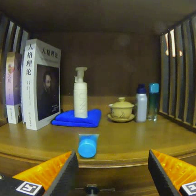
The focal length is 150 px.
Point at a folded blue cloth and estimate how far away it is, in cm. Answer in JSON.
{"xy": [77, 122], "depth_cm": 42.2}
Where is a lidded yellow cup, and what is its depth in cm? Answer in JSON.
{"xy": [121, 109], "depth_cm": 46.7}
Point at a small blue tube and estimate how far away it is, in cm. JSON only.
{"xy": [88, 146], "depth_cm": 23.8}
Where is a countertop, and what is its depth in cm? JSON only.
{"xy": [131, 140], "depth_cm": 33.0}
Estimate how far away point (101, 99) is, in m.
0.59
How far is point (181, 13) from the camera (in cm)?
35.6
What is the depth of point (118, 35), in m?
0.58
